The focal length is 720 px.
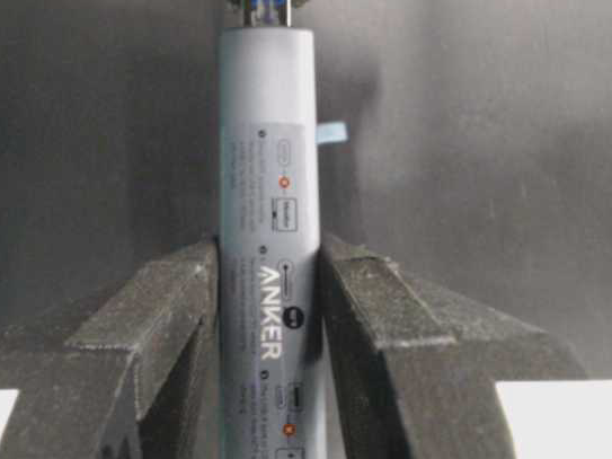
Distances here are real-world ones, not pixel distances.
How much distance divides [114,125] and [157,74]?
0.021 metres

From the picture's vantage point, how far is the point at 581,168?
0.747ft

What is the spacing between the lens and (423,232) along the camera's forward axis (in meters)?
0.223

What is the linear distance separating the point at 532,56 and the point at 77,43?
0.476 ft

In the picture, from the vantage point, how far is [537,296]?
220mm

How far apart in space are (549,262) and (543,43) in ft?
0.234

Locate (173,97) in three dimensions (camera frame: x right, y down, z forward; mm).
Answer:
(-41, -41, 220)

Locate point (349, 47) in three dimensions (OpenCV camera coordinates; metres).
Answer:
(0.014, -0.058, 0.230)

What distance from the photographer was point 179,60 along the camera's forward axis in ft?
0.727

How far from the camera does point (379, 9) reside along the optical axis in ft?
0.760

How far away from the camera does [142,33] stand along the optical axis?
8.74 inches

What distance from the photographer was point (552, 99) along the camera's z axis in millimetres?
232

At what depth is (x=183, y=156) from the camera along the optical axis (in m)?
0.217

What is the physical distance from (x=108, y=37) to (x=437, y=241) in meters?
0.120
